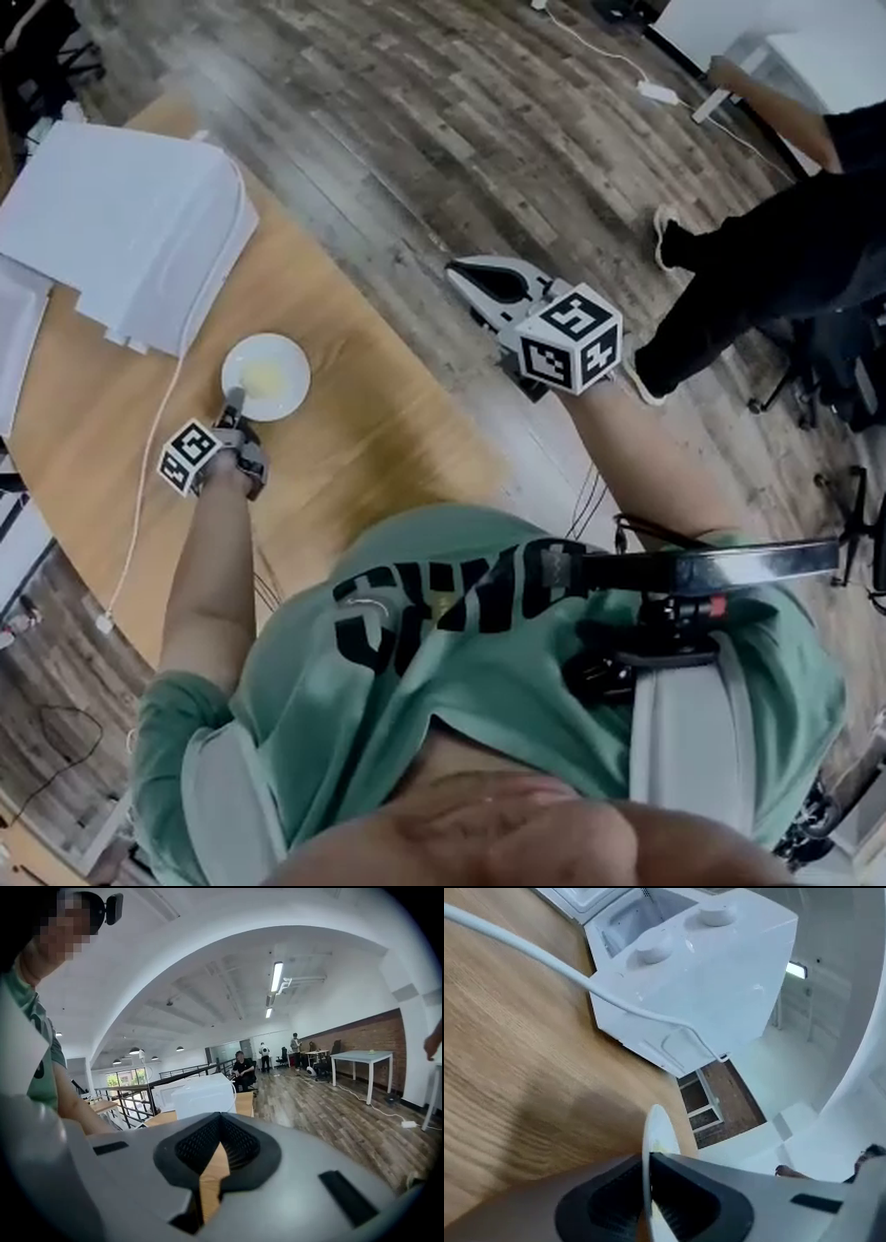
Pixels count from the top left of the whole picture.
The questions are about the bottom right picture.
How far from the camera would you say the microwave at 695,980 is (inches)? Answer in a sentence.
I'd say 5.7 inches.
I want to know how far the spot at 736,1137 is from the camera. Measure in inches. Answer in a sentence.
The depth is 94.2 inches.
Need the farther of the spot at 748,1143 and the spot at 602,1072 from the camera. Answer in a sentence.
That would be the spot at 748,1143.
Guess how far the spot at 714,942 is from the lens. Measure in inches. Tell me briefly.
Maybe 5.0 inches.
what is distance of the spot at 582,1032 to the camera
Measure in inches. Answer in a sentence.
It's 6.1 inches away.
